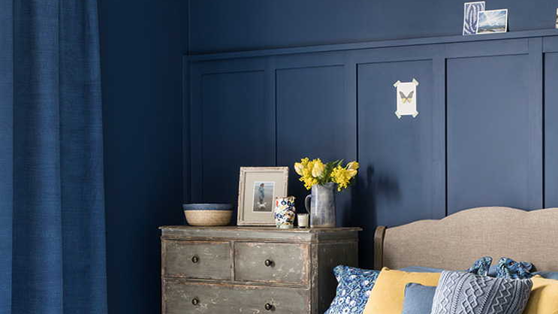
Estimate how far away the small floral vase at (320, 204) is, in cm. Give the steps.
Edges: (318, 183), (318, 227)
True span ≈ 22.5 cm
Apparent span = 227 - 183 = 44 px
Focal length ≈ 1030 px
Depth = focal length * true span / apparent span = 1030 * 22.5 / 44 = 526.7 cm
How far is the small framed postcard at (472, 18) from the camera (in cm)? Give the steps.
Edges: (474, 1), (473, 34)
True span ≈ 16.3 cm
Apparent span = sqrt((474 - 473)^2 + (34 - 1)^2) = 33 px
Depth = focal length * true span / apparent span = 1030 * 16.3 / 33 = 508.8 cm
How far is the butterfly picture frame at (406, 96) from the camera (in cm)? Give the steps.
Edges: (413, 79), (415, 117)
True span ≈ 19.7 cm
Apparent span = sqrt((415 - 413)^2 + (117 - 79)^2) = 38 px
Depth = focal length * true span / apparent span = 1030 * 19.7 / 38 = 534.0 cm
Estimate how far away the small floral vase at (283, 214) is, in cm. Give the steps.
Edges: (284, 197), (284, 228)
True span ≈ 16.5 cm
Apparent span = 228 - 197 = 31 px
Depth = focal length * true span / apparent span = 1030 * 16.5 / 31 = 548.2 cm
